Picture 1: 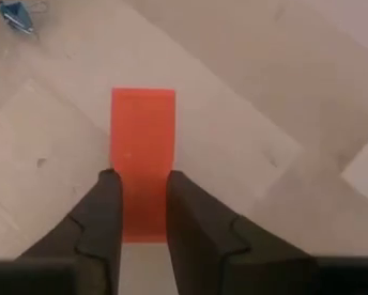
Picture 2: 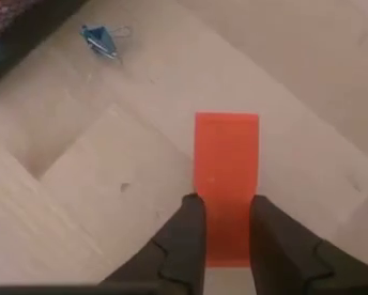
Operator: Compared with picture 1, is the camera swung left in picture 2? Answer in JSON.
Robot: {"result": "yes"}
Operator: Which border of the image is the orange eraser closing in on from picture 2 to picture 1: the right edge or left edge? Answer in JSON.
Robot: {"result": "left edge"}
